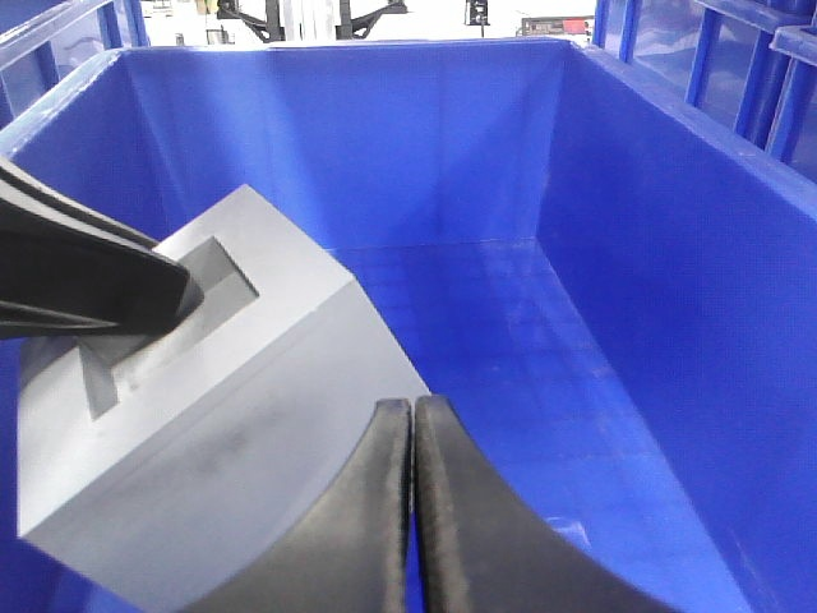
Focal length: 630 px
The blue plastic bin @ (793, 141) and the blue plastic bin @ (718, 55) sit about 167 mm from each other.
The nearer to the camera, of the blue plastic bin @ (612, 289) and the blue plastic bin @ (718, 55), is the blue plastic bin @ (612, 289).
